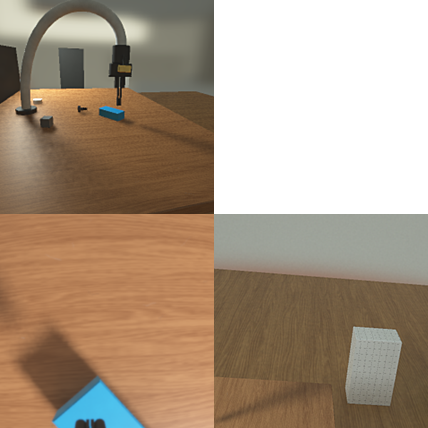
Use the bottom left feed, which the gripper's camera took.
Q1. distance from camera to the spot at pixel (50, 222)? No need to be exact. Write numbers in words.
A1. twenty-one centimetres

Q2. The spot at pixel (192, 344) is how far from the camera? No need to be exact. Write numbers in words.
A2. twenty-one centimetres

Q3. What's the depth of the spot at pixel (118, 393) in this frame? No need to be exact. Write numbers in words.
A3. nineteen centimetres

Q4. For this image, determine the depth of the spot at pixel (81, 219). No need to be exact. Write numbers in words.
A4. twenty-one centimetres

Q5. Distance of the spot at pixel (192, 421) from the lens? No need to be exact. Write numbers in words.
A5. twenty centimetres

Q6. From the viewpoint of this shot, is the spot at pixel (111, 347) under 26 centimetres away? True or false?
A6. true

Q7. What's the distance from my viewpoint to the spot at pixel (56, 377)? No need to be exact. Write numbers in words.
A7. nineteen centimetres

